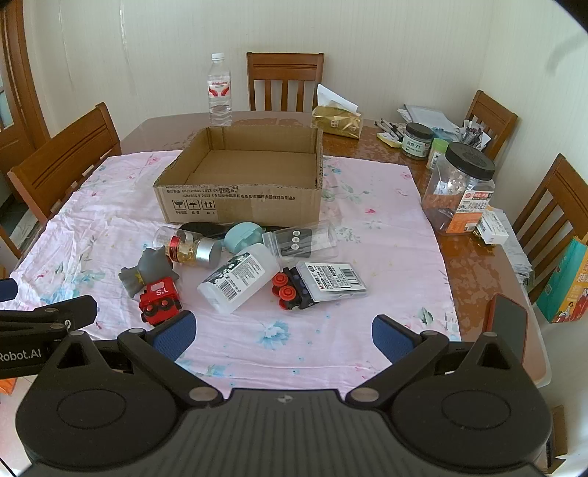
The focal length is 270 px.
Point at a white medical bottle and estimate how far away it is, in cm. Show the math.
Position in the image: (229, 287)
Opposite edges: (227, 262), (253, 294)
Span in pixels = sqrt((253 - 227)^2 + (294 - 262)^2) = 41 px
Actual span ≈ 4.5 cm
Distance = focal length * actual span / span in pixels = 270 * 4.5 / 41 = 29.6 cm
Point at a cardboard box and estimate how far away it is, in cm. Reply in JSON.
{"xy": [260, 174], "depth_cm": 50.4}
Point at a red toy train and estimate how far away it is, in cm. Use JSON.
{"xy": [160, 303], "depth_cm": 29.6}
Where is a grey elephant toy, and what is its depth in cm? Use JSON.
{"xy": [154, 265], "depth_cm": 31.6}
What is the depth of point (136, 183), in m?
0.502
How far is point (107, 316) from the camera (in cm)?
30.5
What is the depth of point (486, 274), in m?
0.362
